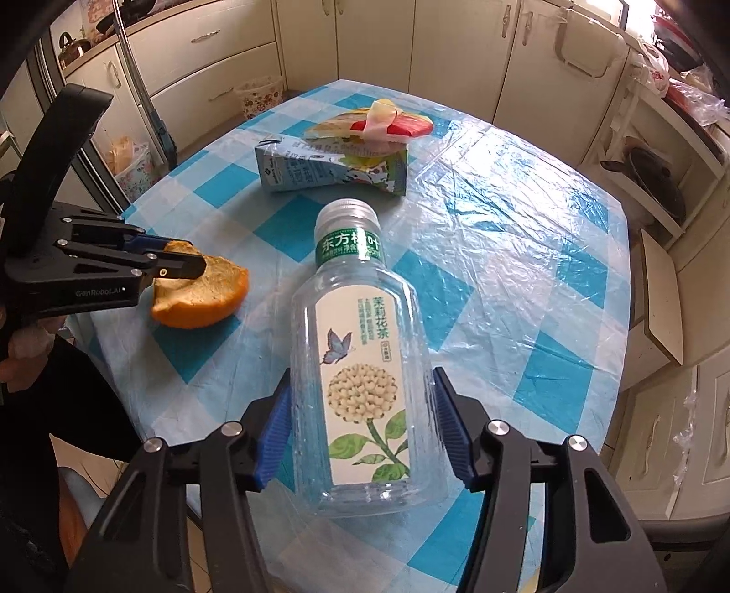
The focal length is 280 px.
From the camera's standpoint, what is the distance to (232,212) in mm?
216

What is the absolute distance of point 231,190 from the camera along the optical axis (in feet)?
0.755

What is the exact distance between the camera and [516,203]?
224 millimetres

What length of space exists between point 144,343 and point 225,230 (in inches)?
4.43

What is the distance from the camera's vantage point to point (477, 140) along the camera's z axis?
27.6 cm

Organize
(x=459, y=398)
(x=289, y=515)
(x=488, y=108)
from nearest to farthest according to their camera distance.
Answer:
(x=459, y=398) < (x=289, y=515) < (x=488, y=108)

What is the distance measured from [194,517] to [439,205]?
28.5 centimetres

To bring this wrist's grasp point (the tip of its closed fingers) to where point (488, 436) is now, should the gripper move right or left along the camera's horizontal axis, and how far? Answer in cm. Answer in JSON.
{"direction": "right", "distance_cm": 3.5}

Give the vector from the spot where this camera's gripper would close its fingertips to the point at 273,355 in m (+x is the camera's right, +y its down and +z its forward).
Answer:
(-0.056, -0.007, 0.029)

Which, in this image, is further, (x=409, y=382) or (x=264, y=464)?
(x=409, y=382)

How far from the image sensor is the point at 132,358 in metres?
0.150

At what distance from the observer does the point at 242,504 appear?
0.164 feet

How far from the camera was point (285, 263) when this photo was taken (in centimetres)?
19.0

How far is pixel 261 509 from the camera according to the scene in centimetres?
11.3

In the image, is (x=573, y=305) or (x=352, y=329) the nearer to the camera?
(x=352, y=329)

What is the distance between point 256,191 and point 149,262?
13.8 cm

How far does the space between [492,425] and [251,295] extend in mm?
161

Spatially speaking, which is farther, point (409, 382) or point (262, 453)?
point (409, 382)

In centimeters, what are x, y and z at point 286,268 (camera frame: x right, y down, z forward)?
(-5.4, -2.5, 18.8)

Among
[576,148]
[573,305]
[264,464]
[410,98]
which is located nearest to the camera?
[264,464]

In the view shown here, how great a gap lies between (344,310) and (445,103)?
3.707 ft

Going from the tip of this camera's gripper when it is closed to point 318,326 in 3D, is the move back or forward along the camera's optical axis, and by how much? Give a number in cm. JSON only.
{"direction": "back", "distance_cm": 2.1}

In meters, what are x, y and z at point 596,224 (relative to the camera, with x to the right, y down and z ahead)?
(0.250, -0.088, 0.218)

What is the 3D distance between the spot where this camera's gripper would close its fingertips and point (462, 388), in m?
0.059

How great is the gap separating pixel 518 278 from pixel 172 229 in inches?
11.72

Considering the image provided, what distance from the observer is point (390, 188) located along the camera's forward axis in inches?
8.06

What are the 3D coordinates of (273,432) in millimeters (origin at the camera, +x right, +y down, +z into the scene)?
(-29, 40, 79)
